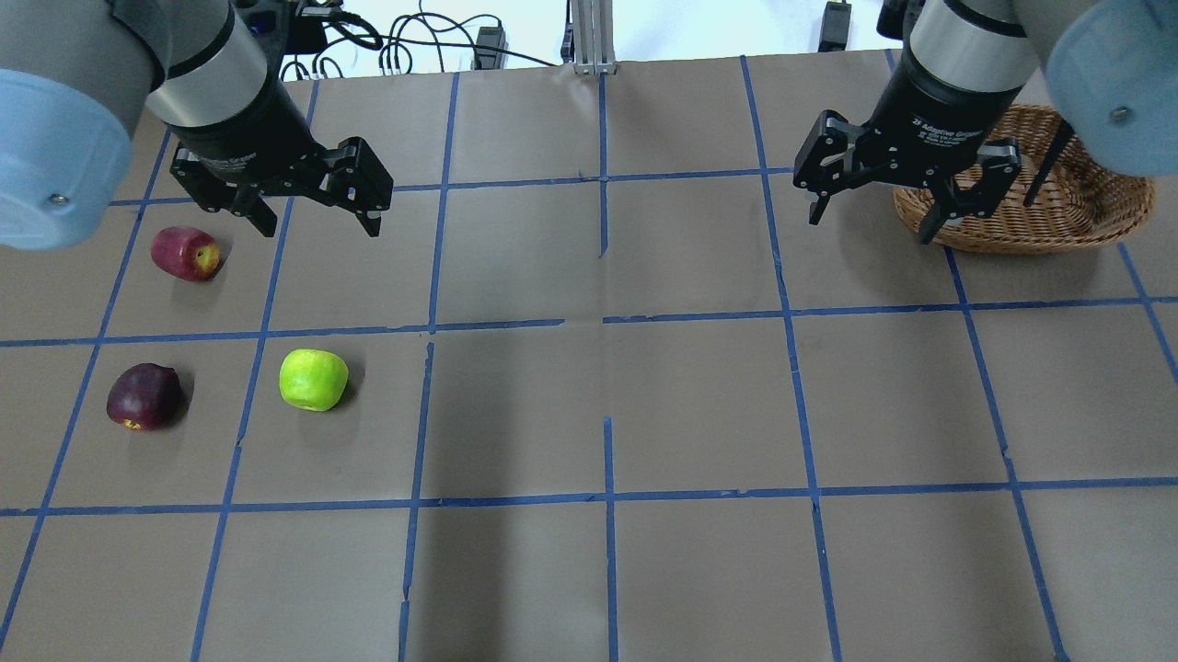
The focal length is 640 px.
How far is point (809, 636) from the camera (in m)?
0.711
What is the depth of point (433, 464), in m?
0.814
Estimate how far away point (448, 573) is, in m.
0.761
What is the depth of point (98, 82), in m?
0.267
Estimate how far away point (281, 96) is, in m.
0.417
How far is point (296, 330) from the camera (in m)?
0.903
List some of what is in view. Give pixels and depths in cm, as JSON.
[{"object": "aluminium frame post", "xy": [593, 20], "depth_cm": 97.1}]
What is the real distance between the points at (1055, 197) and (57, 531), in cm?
139.6
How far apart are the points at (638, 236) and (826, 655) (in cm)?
57.7
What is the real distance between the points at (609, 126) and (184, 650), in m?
0.903
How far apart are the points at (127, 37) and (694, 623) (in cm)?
70.8
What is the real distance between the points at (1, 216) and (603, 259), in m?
0.714
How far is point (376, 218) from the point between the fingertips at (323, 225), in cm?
6.0
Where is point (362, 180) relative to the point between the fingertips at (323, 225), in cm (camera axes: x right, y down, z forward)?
6.3, -2.0, -8.2
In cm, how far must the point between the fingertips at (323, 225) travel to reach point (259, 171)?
12.9
